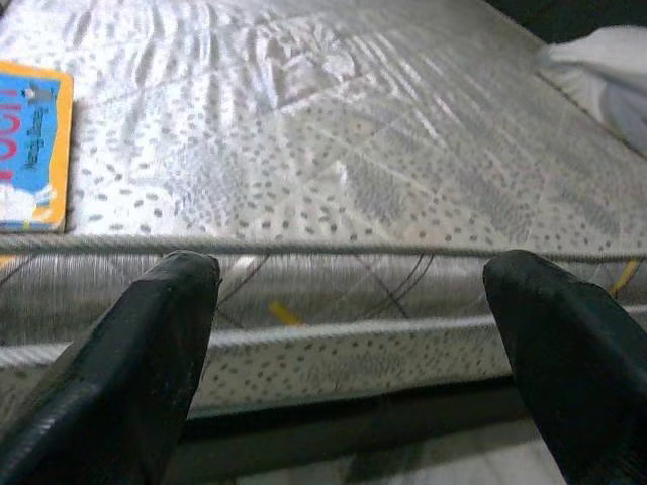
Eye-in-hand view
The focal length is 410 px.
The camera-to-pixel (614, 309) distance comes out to 6.9 cm.
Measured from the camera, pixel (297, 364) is 35.1 cm away.
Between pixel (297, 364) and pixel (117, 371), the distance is 30.9 cm.
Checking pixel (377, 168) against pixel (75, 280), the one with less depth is pixel (75, 280).
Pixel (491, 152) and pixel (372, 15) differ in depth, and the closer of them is pixel (491, 152).
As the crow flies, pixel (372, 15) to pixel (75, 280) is 83.6 cm.
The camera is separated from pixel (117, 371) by 5.6 cm.
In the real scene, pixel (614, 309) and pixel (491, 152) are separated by 51.9 cm, point to point.
